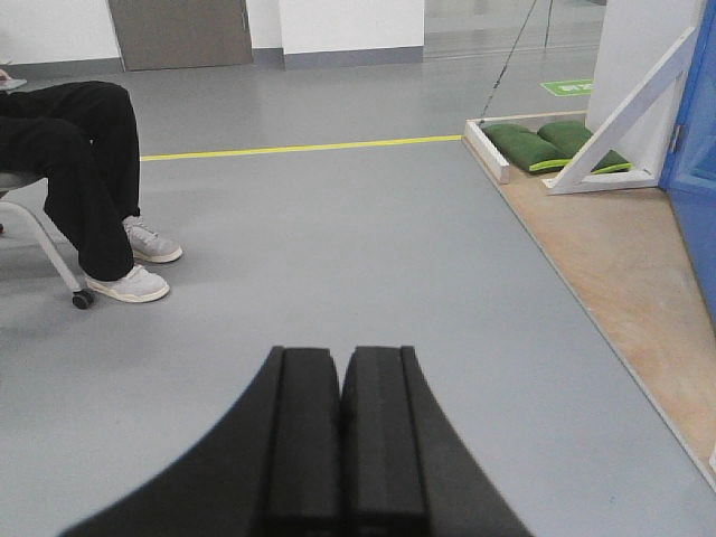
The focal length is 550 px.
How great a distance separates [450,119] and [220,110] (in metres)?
1.289

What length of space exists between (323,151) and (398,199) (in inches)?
23.67

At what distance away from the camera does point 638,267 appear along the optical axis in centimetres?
163.0

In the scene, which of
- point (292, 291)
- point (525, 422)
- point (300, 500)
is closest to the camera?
point (300, 500)

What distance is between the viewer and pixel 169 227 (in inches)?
79.39

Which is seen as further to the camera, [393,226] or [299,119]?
[299,119]

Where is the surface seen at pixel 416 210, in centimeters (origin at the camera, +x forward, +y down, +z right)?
(202.1, -12.0, 26.3)

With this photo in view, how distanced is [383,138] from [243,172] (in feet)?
2.330

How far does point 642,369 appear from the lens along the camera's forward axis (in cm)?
129.0

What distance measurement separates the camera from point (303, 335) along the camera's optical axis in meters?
1.477

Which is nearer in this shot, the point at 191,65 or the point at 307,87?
the point at 307,87

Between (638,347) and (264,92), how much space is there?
2.644 m

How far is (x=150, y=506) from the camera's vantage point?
84 mm

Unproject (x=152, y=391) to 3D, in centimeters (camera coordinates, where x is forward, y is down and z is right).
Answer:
(133.2, 35.3, -45.9)

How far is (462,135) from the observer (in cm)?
262.0

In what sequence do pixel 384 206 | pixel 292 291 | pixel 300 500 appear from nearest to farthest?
pixel 300 500 < pixel 292 291 < pixel 384 206

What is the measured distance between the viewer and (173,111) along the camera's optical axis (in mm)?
3181

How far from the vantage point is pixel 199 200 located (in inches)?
86.05

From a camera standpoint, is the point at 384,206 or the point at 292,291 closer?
the point at 292,291

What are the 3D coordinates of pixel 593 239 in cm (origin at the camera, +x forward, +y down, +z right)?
(177.0, -1.1, 79.1)

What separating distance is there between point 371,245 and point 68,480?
1.072m

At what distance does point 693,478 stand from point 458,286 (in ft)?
2.388

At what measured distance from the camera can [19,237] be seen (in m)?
2.007
